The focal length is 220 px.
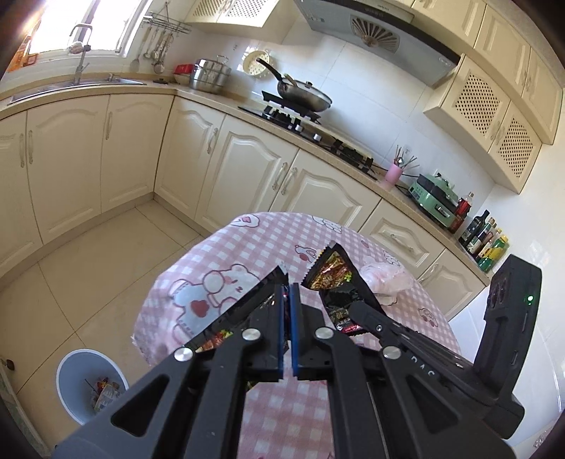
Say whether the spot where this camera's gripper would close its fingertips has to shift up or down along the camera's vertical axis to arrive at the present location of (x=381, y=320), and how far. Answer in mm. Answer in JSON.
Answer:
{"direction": "down", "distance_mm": 31}

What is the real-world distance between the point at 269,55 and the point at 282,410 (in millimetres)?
1750

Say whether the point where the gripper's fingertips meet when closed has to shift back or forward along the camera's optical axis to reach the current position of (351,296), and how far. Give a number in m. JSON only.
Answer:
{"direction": "forward", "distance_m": 0.054}

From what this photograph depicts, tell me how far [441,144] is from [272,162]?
1119mm

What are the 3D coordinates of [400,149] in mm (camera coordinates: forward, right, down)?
(1155, 732, -542)

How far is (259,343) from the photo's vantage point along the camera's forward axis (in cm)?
7.3

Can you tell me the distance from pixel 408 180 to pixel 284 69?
113.7 cm

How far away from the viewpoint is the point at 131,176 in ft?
3.316

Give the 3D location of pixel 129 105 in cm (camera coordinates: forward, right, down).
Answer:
(69.8, -74.0, -62.5)

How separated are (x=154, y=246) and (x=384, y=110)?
1.604 meters

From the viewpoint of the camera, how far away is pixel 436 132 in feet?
3.396

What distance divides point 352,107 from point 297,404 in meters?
1.473

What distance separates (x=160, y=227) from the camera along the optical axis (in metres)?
1.169

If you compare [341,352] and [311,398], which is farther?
[311,398]

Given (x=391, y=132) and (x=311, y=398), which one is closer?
(x=311, y=398)

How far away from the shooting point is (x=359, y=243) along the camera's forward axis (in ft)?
1.601

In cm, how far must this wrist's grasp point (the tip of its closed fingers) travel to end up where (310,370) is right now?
6.8

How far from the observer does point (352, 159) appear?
1.033 m

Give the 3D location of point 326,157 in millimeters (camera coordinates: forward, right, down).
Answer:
(844, 171, -323)

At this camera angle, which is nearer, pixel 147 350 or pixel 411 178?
pixel 147 350

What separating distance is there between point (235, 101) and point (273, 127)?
22.61 inches

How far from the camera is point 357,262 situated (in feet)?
1.374

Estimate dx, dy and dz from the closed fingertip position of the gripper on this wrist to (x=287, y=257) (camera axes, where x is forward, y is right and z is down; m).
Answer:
(0.205, 0.006, -0.002)

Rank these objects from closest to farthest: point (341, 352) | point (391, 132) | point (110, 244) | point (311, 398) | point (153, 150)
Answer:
point (341, 352) < point (311, 398) < point (110, 244) < point (153, 150) < point (391, 132)

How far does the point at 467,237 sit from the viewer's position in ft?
3.034

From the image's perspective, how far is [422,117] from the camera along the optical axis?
1.032 m

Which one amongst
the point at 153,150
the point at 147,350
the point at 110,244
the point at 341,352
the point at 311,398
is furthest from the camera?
the point at 153,150
